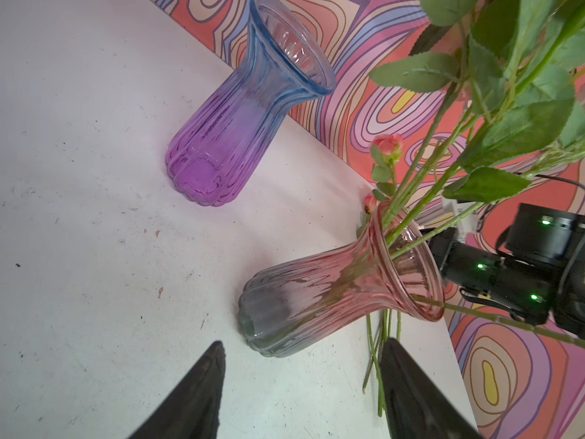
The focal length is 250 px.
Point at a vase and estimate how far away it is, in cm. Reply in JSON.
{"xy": [283, 75], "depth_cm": 20.4}
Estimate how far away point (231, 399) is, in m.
0.264
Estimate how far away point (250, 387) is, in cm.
28.3
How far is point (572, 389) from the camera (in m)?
0.548
